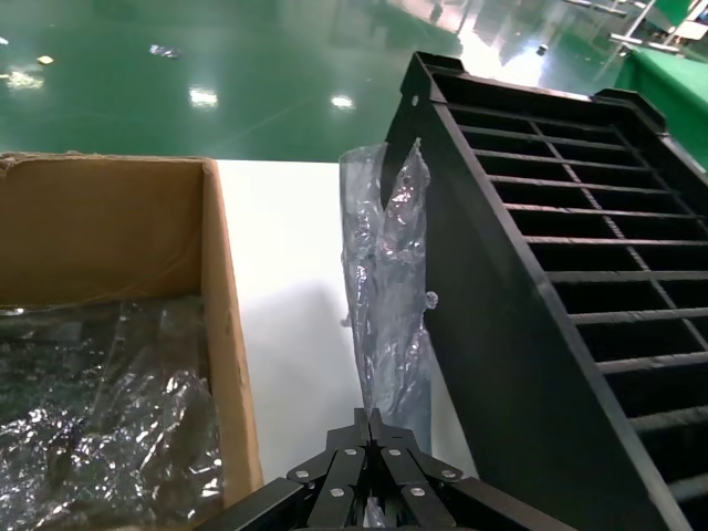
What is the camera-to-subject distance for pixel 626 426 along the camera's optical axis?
0.24m

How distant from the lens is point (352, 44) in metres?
2.64

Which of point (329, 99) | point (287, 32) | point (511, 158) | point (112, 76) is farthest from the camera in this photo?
point (287, 32)

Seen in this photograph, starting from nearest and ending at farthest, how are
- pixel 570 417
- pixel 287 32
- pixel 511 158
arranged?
1. pixel 570 417
2. pixel 511 158
3. pixel 287 32

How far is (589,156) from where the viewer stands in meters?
0.50

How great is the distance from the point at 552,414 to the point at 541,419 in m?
0.01

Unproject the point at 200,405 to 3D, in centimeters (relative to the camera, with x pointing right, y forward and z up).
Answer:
(-9.8, 28.1, -9.2)

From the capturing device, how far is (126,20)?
2082 millimetres

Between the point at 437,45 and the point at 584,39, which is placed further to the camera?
the point at 584,39

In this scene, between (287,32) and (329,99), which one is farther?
(287,32)

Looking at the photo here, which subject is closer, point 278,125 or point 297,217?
point 297,217

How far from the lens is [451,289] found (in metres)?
0.38

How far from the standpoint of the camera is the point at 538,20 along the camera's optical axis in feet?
13.07

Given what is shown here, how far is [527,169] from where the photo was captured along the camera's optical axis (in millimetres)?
443

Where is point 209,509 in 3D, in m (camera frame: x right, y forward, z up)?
(-0.084, 0.257, -0.147)

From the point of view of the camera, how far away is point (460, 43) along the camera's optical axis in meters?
3.10

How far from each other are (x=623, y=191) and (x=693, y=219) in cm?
8.4

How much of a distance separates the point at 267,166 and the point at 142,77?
66.92 inches

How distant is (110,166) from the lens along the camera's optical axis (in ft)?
0.80

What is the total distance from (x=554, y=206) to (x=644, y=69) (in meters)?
1.32

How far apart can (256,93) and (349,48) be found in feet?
2.92

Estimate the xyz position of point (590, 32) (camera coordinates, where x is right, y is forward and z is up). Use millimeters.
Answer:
(2353, 4225, 2273)

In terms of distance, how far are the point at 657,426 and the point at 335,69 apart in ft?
7.99
